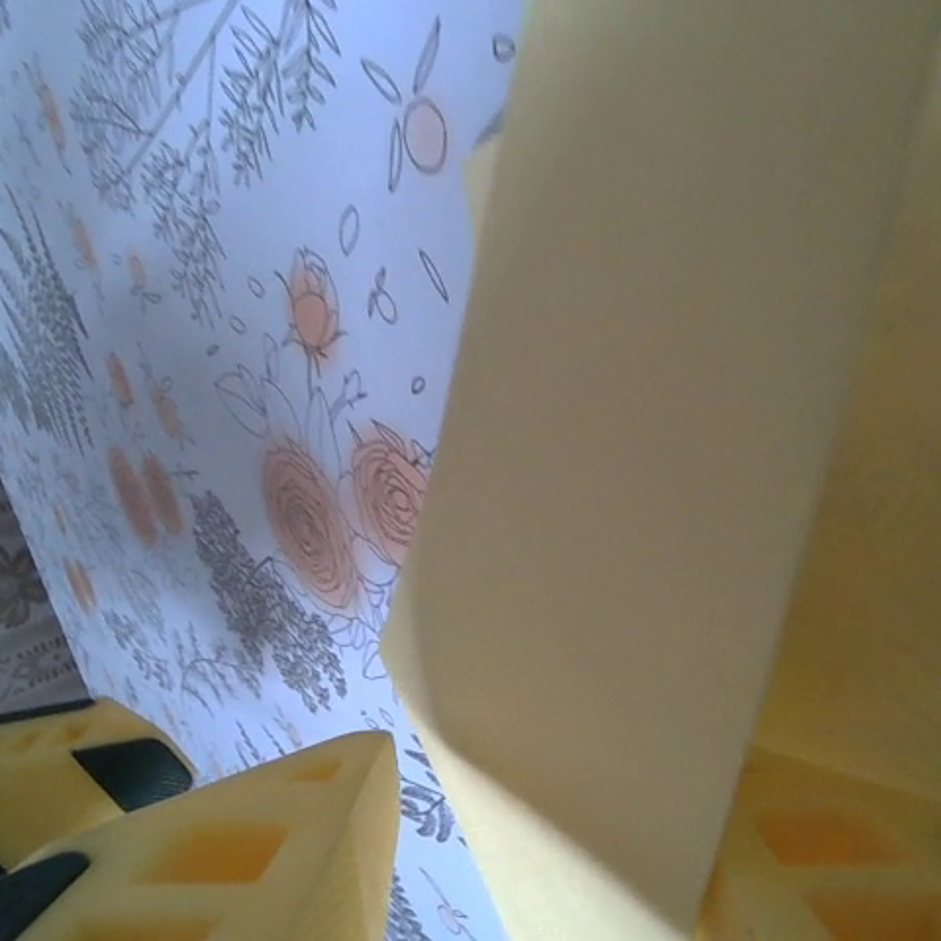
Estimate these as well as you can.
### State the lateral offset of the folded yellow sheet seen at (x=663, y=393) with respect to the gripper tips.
1.4 centimeters right to line up with the folded yellow sheet seen at (x=663, y=393).

